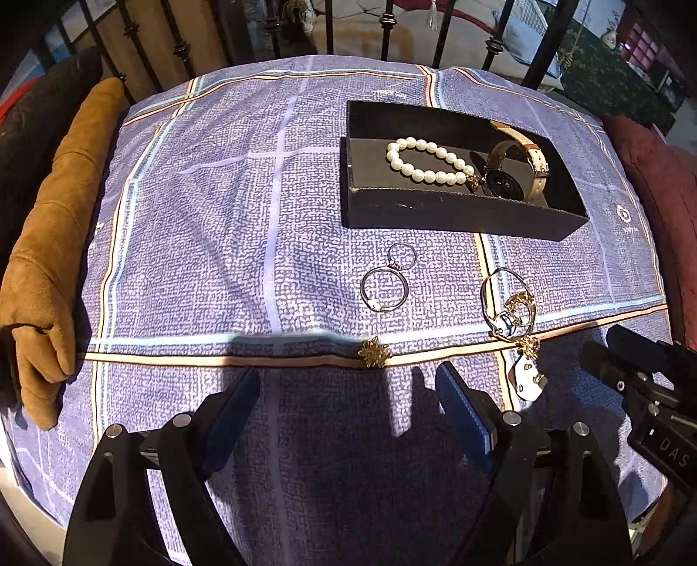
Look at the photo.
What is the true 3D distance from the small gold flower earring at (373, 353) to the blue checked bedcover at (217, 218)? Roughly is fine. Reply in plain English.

~143 millimetres

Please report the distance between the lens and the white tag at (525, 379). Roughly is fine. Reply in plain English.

It's about 145 millimetres away.

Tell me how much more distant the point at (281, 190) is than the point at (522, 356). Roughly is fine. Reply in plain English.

Just about 35 millimetres.

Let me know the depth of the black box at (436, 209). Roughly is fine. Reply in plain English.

Looks like 155 millimetres.

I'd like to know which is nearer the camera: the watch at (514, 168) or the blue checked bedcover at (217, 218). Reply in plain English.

The blue checked bedcover is nearer the lens.

